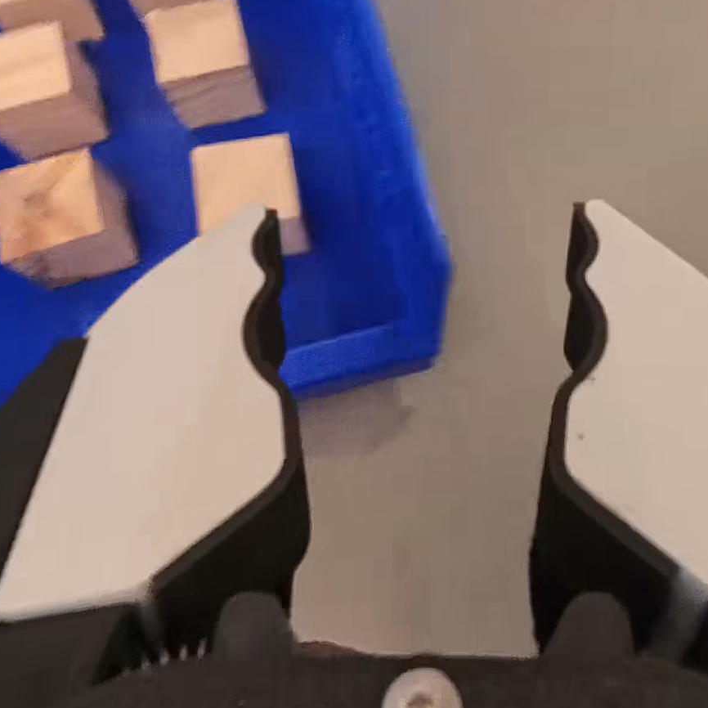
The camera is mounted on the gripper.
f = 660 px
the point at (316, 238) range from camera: 11.8 inches.
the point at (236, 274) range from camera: 4.2 inches.
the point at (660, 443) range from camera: 2.9 inches.
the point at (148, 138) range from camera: 12.5 inches.
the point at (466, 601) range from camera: 10.5 inches.
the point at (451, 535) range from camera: 10.7 inches.
